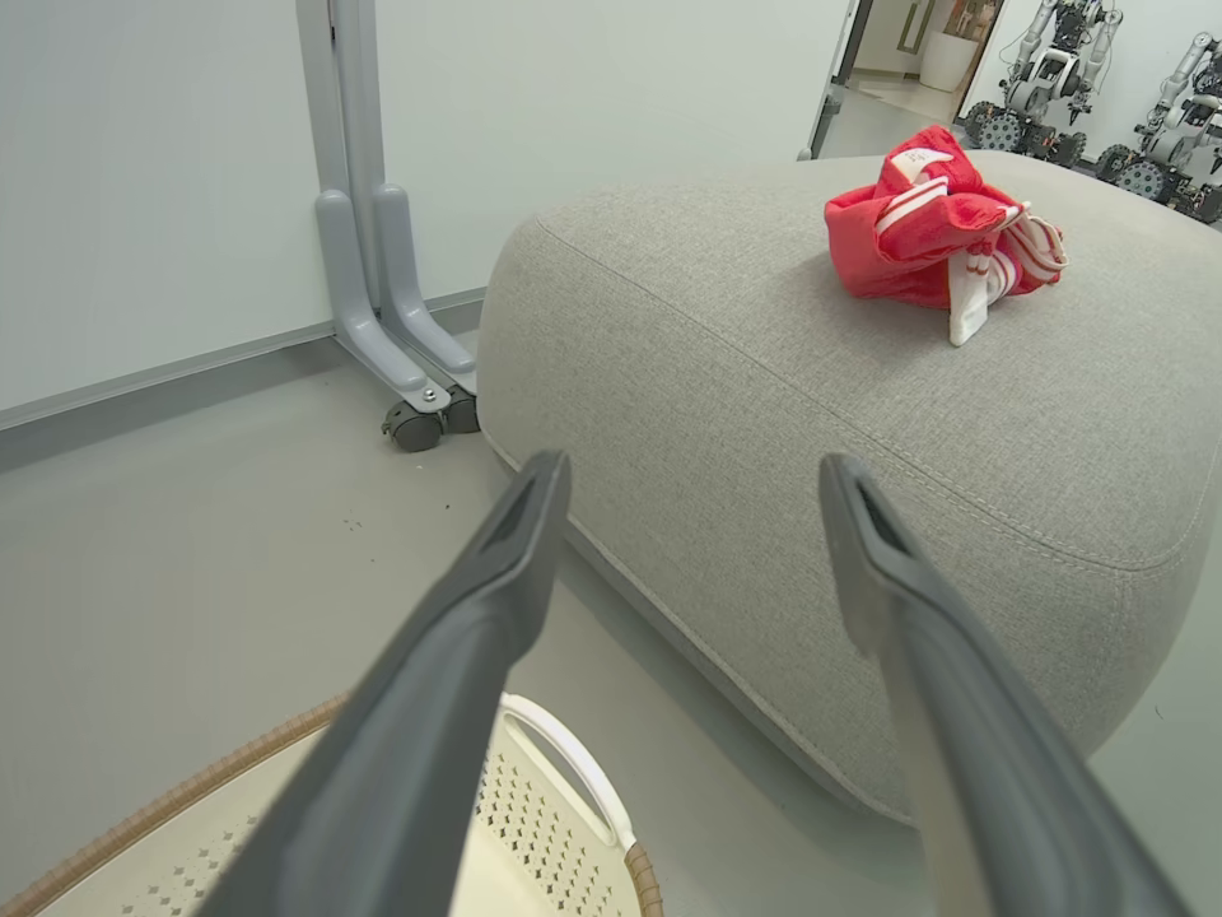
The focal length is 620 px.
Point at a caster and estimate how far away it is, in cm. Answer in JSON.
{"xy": [413, 428], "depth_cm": 70.4}
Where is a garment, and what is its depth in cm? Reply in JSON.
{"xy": [938, 246], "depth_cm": 32.2}
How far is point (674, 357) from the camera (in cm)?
40.9
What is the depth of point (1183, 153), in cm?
278.6
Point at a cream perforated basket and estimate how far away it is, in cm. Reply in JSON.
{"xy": [554, 861], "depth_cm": 39.0}
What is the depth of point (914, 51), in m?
4.546
